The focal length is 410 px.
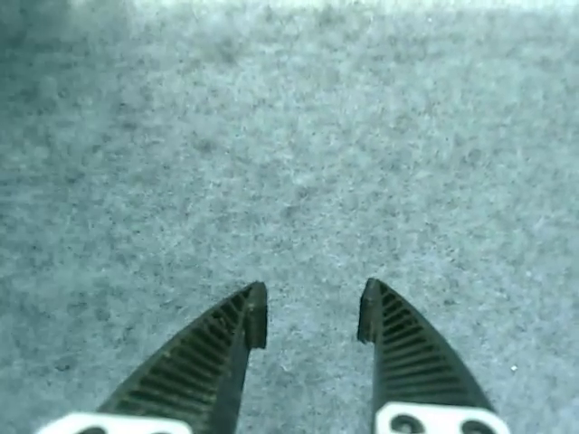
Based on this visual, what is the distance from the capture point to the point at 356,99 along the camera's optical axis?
151mm

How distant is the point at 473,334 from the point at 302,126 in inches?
3.91

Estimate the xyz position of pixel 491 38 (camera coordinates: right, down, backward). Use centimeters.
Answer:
(7.3, -6.8, -15.5)

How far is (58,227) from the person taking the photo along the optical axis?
14.5 centimetres

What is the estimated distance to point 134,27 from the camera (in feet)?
0.49

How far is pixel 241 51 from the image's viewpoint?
15.0cm

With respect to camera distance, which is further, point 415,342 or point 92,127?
point 92,127

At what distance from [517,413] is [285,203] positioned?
0.12m

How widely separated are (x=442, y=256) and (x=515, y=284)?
0.03m

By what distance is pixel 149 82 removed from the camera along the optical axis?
148mm

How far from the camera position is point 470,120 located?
0.502ft

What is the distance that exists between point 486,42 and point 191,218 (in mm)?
128

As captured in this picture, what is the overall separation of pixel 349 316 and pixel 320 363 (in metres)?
0.02

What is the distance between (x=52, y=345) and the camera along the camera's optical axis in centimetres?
14.4

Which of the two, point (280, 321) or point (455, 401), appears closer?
point (455, 401)

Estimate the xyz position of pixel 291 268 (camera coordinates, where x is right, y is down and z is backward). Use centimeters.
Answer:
(-0.3, 1.9, -14.9)

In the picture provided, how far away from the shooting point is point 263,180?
149 millimetres

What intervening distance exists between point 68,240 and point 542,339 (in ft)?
0.58

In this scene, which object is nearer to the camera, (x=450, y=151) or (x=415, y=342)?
(x=415, y=342)

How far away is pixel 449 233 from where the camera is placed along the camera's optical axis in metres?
0.15

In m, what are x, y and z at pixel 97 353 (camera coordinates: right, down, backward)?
(-0.072, 0.048, -0.145)
